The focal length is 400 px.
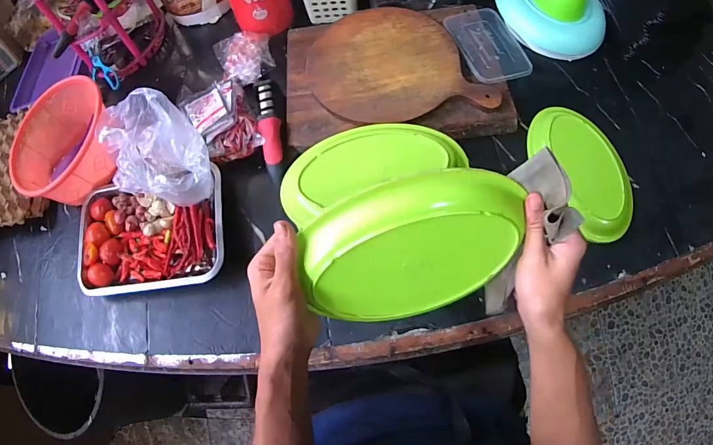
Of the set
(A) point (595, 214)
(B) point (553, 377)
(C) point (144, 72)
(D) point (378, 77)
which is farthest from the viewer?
(C) point (144, 72)

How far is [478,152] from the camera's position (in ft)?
2.02

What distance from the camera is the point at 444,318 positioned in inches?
21.02

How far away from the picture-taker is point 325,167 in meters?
0.51

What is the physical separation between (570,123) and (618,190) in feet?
0.45

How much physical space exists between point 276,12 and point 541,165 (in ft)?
2.00

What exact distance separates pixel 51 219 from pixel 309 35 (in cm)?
65.7

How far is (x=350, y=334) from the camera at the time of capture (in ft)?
1.79

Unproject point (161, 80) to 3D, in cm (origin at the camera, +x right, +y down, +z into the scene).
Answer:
(-42.7, -29.5, 75.9)

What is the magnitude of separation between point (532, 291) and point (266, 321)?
0.24 m

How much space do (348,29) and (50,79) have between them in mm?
840

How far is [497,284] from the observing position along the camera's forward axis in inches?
15.65

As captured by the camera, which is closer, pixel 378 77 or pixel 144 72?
pixel 378 77

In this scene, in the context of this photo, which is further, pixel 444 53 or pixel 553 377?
pixel 444 53

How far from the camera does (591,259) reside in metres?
0.54

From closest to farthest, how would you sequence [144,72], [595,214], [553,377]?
[553,377], [595,214], [144,72]

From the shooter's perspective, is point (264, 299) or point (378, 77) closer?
point (264, 299)

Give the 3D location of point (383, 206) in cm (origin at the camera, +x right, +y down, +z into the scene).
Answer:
(2.3, -1.4, 33.5)

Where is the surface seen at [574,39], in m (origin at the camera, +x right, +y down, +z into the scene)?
(0.423, -0.336, 0.630)

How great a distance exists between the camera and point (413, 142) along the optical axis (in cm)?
50.7

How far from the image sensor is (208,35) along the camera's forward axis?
797 millimetres

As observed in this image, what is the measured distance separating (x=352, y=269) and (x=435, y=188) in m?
0.10

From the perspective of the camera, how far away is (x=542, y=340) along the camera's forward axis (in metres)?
0.35
